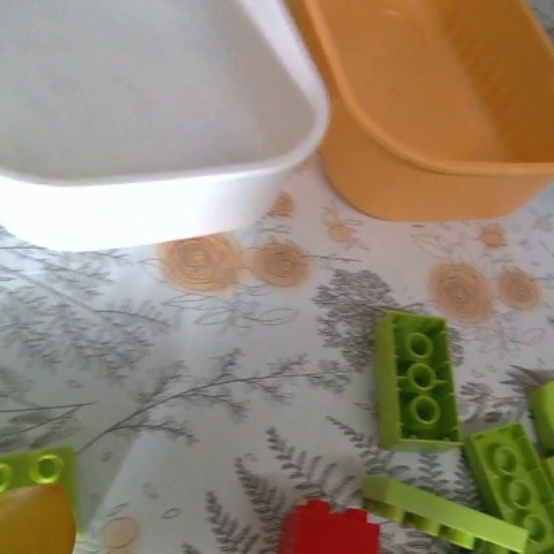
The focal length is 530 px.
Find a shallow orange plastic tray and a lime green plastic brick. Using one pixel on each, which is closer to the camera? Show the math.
Shallow orange plastic tray: at (461, 112), depth ~ 37.4 cm
Lime green plastic brick: at (417, 406), depth ~ 24.2 cm
Depths: 24.2 < 37.4
Answer: lime green plastic brick
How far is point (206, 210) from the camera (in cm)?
23.2
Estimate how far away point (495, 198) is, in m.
0.30
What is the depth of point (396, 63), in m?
0.38
